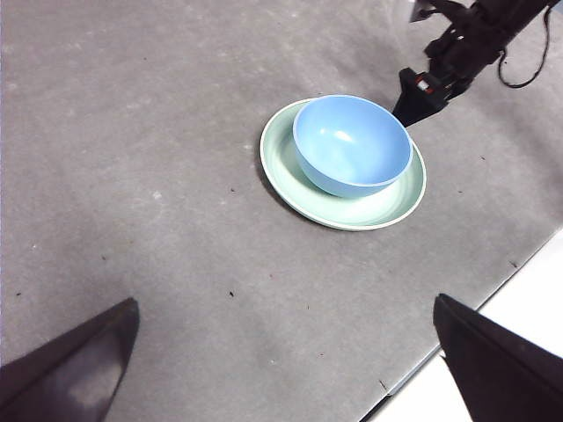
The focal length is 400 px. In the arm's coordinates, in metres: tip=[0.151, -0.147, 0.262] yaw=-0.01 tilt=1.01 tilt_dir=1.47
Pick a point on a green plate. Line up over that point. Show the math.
Green plate: pixel (383, 208)
Spot straight below the gripper: below the image
Offset right in the image ≈ 0.147 m
Offset up in the image ≈ 0.233 m
Image right, in the arm's axes = (cos(yaw), sin(yaw)) = (cos(-0.01), sin(-0.01)) = (1.000, -0.010)
Image up, in the arm's axes = (-sin(yaw), cos(yaw)) = (0.010, 1.000)
Move = offset right × image right + offset up × image up = 0.147 × (1.000, -0.010) + 0.233 × (0.010, 1.000) = (0.149, 0.232) m
New position = tip + move = (0.151, -0.147) + (0.149, 0.232) = (0.300, 0.085) m
Distance to move = √(0.149² + 0.232²) = 0.276 m
Lined up already (within 0.02 m)? 0.276 ≥ 0.02, so no
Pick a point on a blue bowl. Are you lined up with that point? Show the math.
Blue bowl: pixel (354, 149)
Spot straight below the gripper: below the image
Offset right in the image ≈ 0.117 m
Offset up in the image ≈ 0.314 m
Image right, in the arm's axes = (cos(yaw), sin(yaw)) = (cos(-0.01), sin(-0.01)) = (1.000, -0.010)
Image up, in the arm's axes = (-sin(yaw), cos(yaw)) = (0.010, 1.000)
Move = offset right × image right + offset up × image up = 0.117 × (1.000, -0.010) + 0.314 × (0.010, 1.000) = (0.120, 0.313) m
New position = tip + move = (0.151, -0.147) + (0.120, 0.313) = (0.271, 0.166) m
Distance to move = √(0.120² + 0.313²) = 0.335 m
Lined up (within 0.02 m)? 0.335 ≥ 0.02, so no
